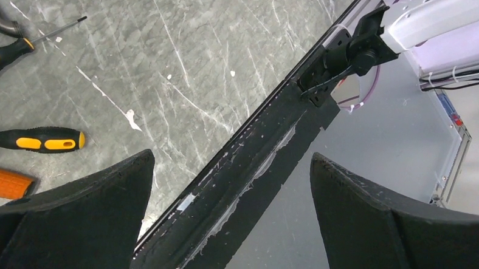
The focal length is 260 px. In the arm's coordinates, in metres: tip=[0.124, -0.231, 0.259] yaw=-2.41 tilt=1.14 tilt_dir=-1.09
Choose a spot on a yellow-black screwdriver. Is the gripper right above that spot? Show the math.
Yellow-black screwdriver: pixel (3, 54)
Going straight down, the gripper lands at: (151, 165)
Offset right in the picture ≈ -0.169 m
Offset up in the picture ≈ 0.114 m
Picture right, in the arm's axes = (cos(yaw), sin(yaw)) = (cos(-2.41), sin(-2.41)) = (-0.744, -0.668)
Picture up, in the arm's axes = (-sin(yaw), cos(yaw)) = (0.668, -0.744)
Move = offset right × picture right + offset up × picture up = -0.169 × (-0.744, -0.668) + 0.114 × (0.668, -0.744) = (0.202, 0.028) m
New position = tip + move = (0.124, -0.231) + (0.202, 0.028) = (0.326, -0.203) m
Length of the move = √(0.202² + 0.028²) = 0.204 m
Lined up (within 0.02 m)? 0.204 ≥ 0.02, so no
